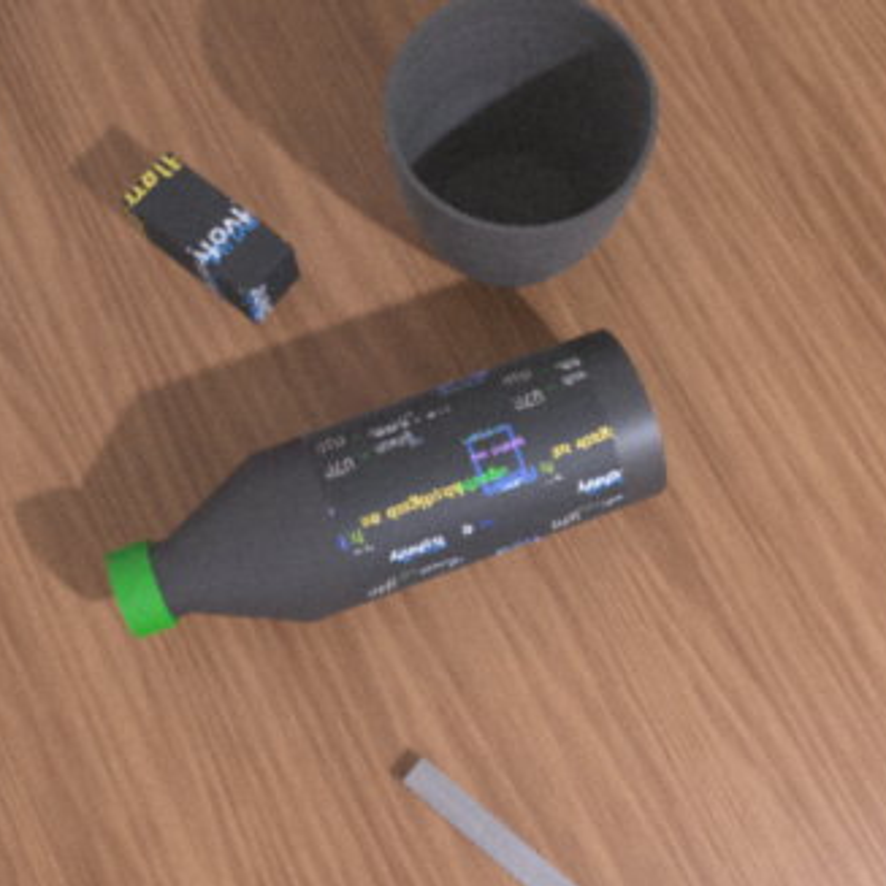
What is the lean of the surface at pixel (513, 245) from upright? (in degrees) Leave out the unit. 1
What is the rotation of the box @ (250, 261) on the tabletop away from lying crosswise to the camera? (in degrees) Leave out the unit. 39
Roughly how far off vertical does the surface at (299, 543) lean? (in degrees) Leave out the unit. 70
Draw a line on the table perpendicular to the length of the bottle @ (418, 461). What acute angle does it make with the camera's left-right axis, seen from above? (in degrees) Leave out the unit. 69
